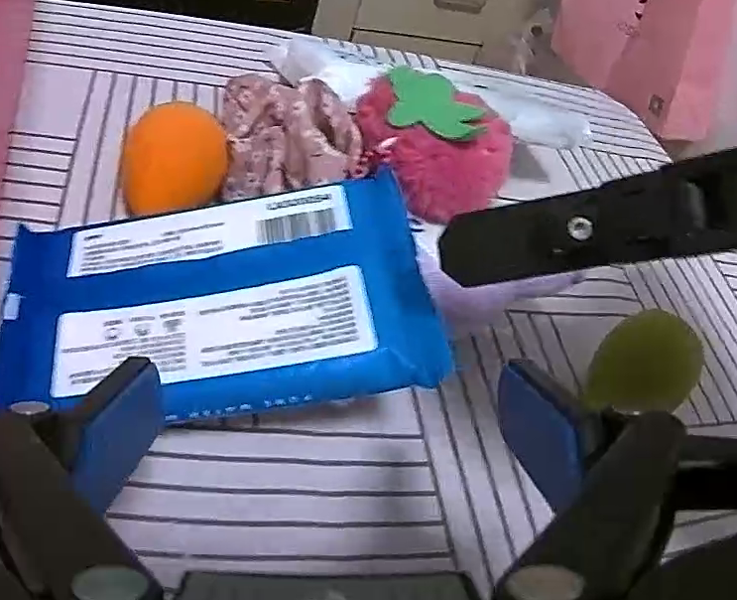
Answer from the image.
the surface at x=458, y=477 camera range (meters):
0.236
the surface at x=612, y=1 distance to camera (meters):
0.960
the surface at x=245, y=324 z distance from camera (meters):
0.211
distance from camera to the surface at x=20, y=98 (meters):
0.301
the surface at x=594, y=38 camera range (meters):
1.001
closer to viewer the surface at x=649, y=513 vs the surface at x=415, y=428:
surface at x=649, y=513
